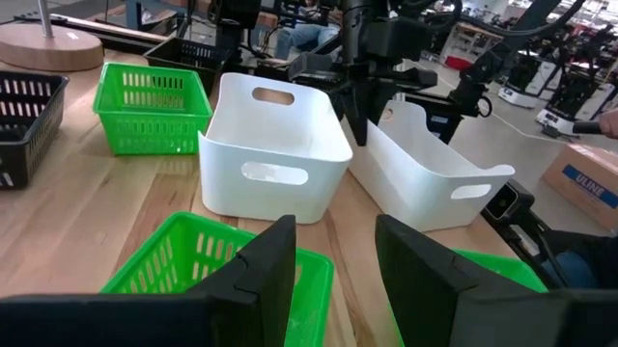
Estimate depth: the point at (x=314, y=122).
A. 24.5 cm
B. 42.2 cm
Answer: B.
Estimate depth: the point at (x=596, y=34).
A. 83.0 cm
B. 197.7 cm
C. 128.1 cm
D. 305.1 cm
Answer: D.
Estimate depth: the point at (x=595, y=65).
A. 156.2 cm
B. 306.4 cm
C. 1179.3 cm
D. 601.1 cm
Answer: B.
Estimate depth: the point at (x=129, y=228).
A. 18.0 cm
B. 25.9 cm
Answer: B.
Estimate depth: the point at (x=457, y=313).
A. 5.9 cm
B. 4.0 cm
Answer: A.
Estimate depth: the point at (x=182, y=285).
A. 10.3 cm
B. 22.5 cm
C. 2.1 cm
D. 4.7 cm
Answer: B.
